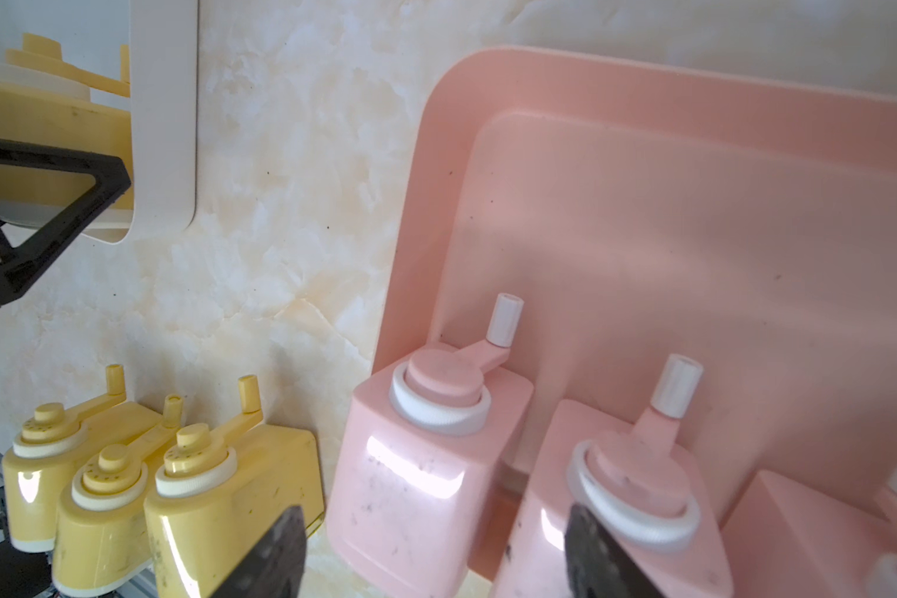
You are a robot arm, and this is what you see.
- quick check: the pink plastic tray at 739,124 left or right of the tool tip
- The answer is right.
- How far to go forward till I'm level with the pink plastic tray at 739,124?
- The pink plastic tray at 739,124: 0.077 meters.
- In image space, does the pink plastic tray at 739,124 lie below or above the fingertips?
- The pink plastic tray at 739,124 appears above the fingertips in the picture.
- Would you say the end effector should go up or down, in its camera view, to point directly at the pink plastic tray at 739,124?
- Nudge it up.
